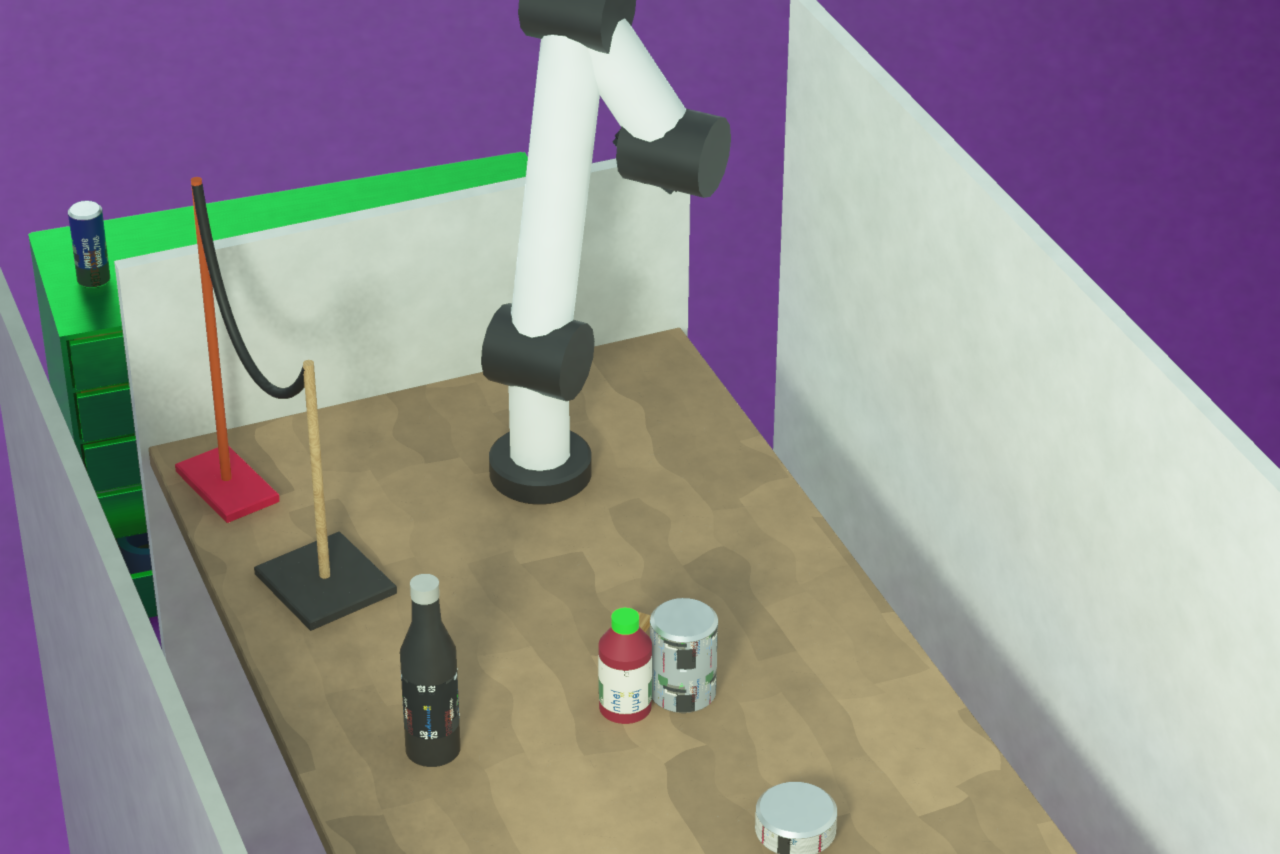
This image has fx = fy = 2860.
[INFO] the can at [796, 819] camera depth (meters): 2.97
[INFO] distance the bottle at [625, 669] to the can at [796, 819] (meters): 0.26
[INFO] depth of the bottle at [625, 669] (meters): 3.09
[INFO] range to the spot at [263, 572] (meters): 3.33
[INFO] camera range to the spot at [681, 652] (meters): 3.10
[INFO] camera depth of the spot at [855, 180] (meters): 3.52
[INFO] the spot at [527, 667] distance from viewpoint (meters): 3.22
